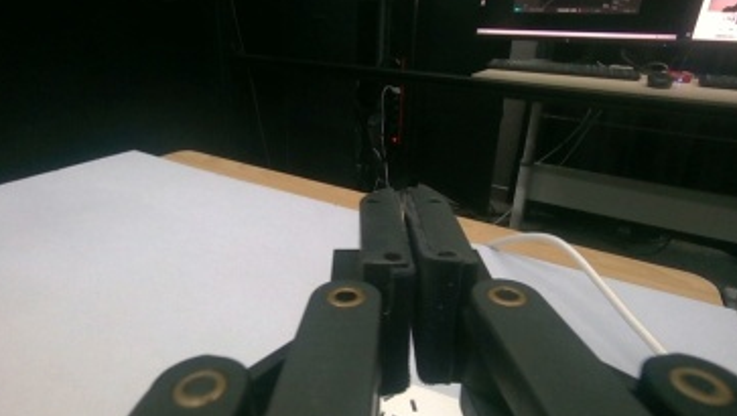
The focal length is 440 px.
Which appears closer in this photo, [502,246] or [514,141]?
[502,246]

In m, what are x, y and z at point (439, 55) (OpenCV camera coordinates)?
(0.335, -0.723, 2.087)

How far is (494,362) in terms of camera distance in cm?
6.3

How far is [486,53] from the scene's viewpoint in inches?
75.97

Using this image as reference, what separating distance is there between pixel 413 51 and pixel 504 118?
58.8cm

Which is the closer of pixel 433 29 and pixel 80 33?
pixel 80 33

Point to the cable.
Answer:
(601, 285)

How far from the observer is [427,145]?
2229 mm

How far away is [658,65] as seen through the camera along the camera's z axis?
57.01 inches

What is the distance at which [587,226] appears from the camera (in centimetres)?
196.4

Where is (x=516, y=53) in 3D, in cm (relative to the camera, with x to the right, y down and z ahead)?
(57.6, -60.3, 172.7)

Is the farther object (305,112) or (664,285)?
(305,112)

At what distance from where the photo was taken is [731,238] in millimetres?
1541

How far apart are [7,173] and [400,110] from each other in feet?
5.423

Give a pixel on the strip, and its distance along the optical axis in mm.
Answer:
(413,414), 232 mm

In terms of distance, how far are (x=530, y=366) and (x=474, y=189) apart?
210.9 centimetres

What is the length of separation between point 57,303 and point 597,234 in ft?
6.689

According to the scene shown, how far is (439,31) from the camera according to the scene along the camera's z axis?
204.8 centimetres

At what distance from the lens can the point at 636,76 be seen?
1.307 m
